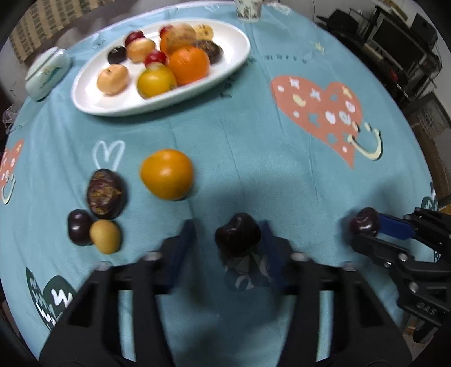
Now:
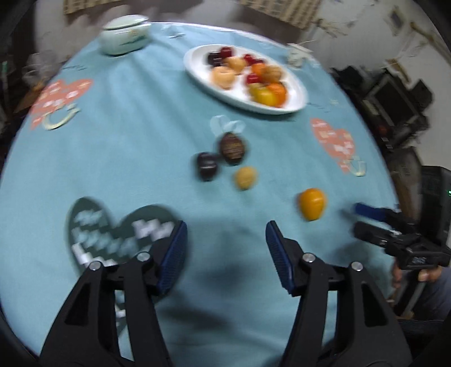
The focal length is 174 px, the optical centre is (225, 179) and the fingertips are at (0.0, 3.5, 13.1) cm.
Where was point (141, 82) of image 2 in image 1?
[49, 127]
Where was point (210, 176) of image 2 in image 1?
[80, 241]
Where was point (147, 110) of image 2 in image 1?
[46, 165]
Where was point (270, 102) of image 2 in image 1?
[161, 86]
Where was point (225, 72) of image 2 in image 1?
[109, 72]
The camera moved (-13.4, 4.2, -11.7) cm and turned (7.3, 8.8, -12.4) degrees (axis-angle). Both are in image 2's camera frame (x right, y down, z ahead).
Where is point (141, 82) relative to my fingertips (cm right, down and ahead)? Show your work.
Match in image 1: (49, 127)
Lens distortion: too large to triangulate
Estimated depth ≈ 23.8 cm
Right of the camera ≈ -14.4 cm
Down from the camera ≈ -16.5 cm
From the fingertips = (right, down, depth) − fingertips = (-14.4, -16.5, 23.8) − (0.0, 3.5, 13.1) = (-14.4, -20.0, 10.7) cm
Is that point where the fingertips would close? no
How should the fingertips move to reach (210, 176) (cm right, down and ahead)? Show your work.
Match in image 1: (80, 241)
Lens distortion: too large to triangulate
Estimated depth ≈ 19.2 cm
Right of the camera = (x − centre x) × depth ÷ focal length = (210 − 225) × 19.2 ÷ 174 = -1.7 cm
Down from the camera = (y − centre y) × depth ÷ focal length = (176 − 179) × 19.2 ÷ 174 = -0.3 cm
From the fingertips = (right, down, depth) − fingertips = (-1.7, -0.3, 19.2) − (0.0, 3.5, 13.1) = (-1.7, -3.8, 6.1) cm
Is that point where the fingertips would close? no
